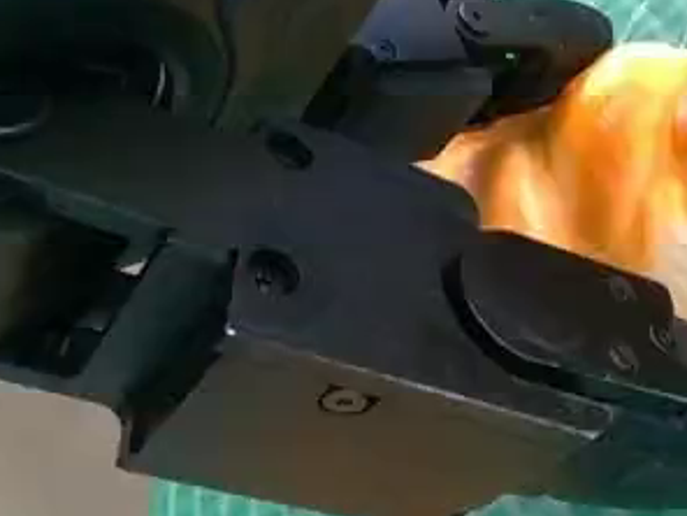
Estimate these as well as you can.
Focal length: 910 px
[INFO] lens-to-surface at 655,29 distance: 229 mm
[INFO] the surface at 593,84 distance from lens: 134 mm
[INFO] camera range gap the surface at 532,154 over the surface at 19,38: 74 mm
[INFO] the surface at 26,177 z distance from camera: 62 mm
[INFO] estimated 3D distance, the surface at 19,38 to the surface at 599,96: 94 mm
